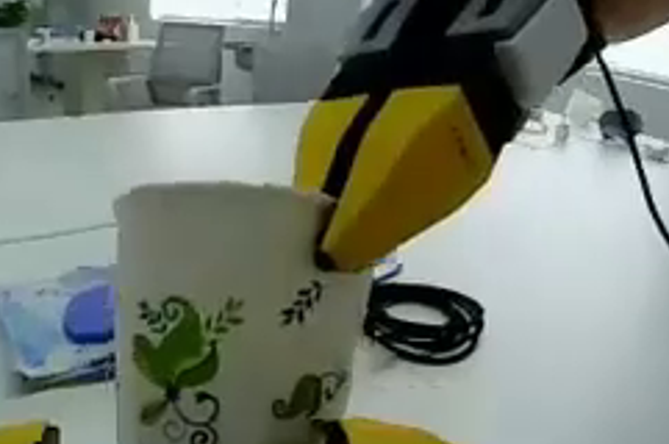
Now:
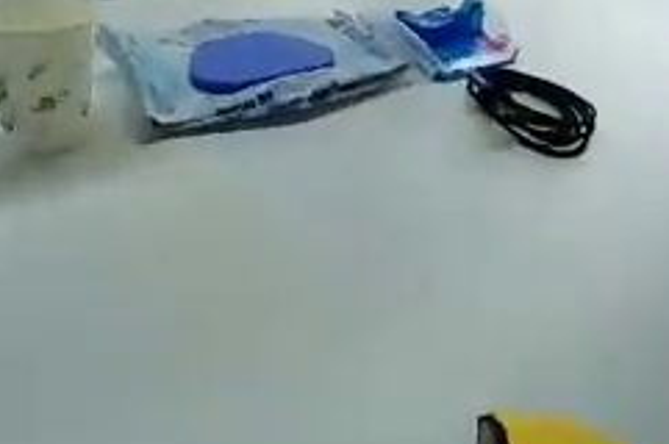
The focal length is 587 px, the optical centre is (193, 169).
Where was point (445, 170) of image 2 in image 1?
hidden
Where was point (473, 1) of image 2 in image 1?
hidden
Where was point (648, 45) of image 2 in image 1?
[544, 218]
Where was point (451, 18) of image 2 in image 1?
hidden
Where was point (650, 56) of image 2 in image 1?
[547, 229]
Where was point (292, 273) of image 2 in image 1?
out of view
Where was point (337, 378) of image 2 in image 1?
out of view
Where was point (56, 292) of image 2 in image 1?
out of view
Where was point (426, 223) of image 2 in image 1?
out of view
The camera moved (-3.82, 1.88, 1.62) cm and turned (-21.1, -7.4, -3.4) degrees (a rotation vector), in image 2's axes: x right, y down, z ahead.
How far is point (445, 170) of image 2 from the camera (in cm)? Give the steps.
In image 1: hidden, so can't triangulate
Depth ≈ 33.6 cm
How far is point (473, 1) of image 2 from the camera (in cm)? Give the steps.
In image 1: hidden, so can't triangulate
Depth ≈ 48.6 cm
